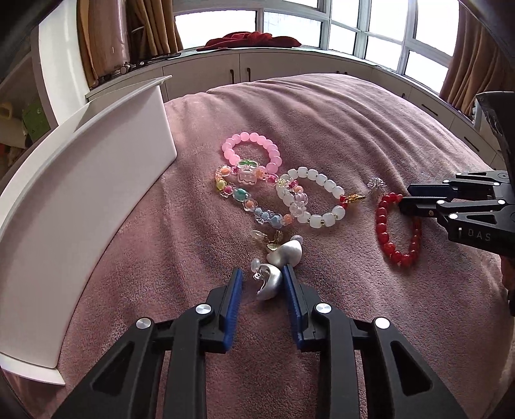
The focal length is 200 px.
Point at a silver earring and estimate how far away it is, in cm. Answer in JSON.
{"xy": [269, 274], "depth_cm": 11.7}
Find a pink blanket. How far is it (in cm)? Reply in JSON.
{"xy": [179, 245], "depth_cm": 13.7}
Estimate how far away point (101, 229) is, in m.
0.130
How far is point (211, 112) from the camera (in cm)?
27.5
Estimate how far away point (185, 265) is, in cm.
12.7
